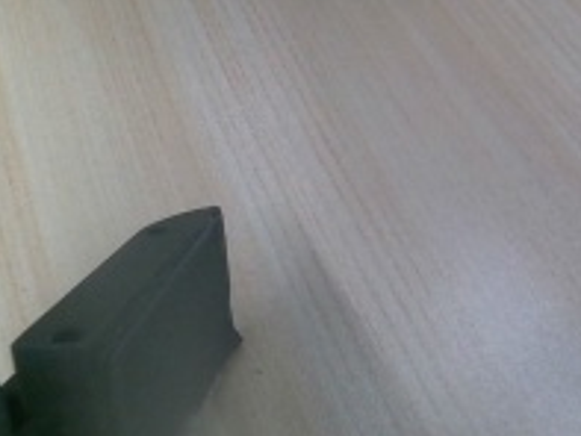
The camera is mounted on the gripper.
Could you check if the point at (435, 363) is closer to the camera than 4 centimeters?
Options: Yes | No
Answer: No
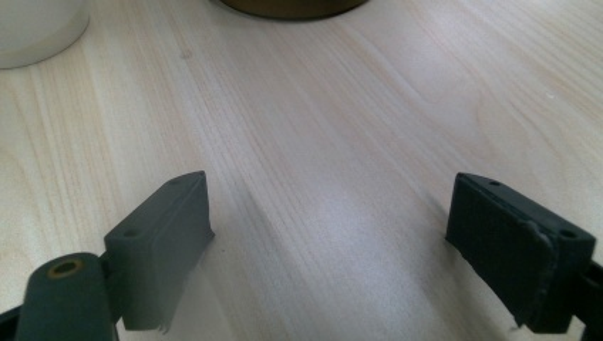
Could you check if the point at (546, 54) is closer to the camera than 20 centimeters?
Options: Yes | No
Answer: Yes
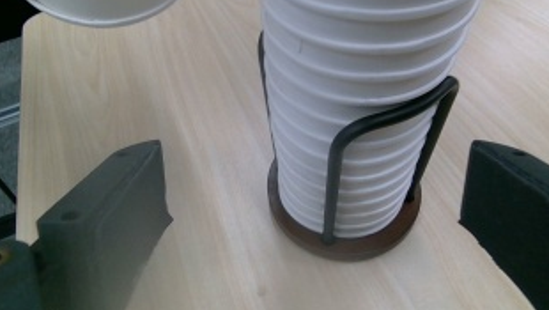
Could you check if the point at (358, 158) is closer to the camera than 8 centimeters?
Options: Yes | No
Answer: No
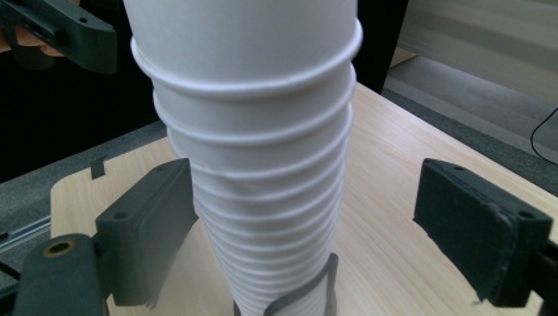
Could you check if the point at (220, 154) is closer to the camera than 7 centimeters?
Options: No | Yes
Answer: No
